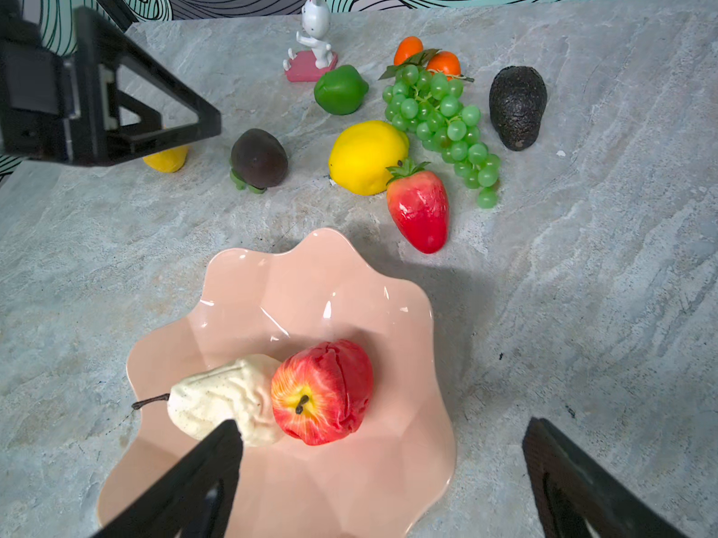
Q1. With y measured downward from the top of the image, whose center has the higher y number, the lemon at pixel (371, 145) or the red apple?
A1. the red apple

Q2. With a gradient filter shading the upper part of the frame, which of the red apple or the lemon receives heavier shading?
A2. the lemon

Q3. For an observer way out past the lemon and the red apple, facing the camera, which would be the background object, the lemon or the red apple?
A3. the red apple

